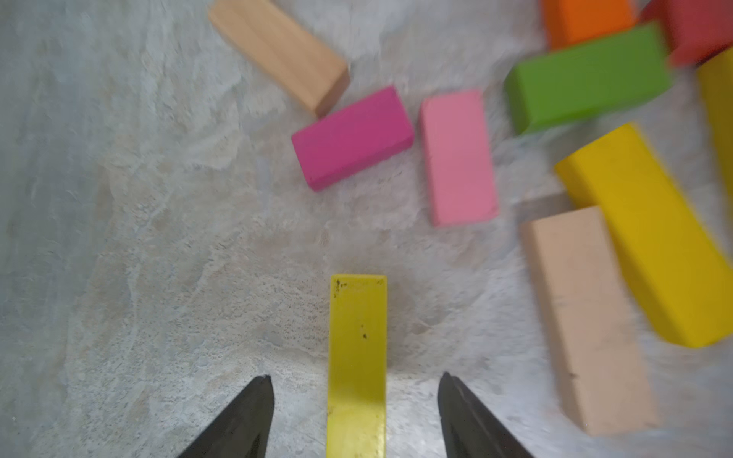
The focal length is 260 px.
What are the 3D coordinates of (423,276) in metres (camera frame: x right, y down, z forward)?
(0.034, 0.018, 0.131)

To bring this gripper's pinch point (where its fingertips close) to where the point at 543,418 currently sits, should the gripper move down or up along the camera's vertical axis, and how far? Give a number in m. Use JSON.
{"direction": "down", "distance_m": 0.028}

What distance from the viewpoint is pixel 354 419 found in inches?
4.63

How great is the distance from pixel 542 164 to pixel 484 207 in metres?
0.041

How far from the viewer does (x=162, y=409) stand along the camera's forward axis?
14.6 cm

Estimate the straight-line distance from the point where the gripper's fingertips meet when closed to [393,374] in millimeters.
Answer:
42

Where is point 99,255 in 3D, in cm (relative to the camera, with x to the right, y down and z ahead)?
(-15.9, 0.9, 15.8)

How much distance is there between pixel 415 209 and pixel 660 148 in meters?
0.117

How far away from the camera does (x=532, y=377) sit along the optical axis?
0.121 m

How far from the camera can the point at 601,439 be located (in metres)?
0.116

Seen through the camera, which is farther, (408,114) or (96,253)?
(96,253)

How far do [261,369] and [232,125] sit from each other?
132 millimetres

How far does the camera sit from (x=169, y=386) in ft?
0.479

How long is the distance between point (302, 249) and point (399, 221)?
0.055 meters

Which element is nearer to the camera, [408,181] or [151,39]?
[408,181]

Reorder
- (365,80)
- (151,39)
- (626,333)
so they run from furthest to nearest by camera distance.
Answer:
1. (151,39)
2. (365,80)
3. (626,333)

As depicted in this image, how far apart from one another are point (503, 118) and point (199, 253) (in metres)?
0.180

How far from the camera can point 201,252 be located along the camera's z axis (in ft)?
0.488

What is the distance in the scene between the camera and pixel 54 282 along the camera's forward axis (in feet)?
0.531

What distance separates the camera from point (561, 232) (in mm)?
114

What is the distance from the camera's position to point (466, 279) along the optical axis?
12.8 cm

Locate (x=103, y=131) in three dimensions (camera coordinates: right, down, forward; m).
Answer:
(-0.162, -0.066, 0.164)

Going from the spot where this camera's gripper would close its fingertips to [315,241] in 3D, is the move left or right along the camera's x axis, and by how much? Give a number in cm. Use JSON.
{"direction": "left", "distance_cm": 2.2}

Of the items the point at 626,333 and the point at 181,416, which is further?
the point at 181,416

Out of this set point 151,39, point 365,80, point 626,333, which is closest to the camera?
point 626,333

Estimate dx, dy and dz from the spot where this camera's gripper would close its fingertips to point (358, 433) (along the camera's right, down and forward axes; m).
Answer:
(0.001, 0.033, 0.022)

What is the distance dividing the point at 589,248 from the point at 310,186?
0.132m
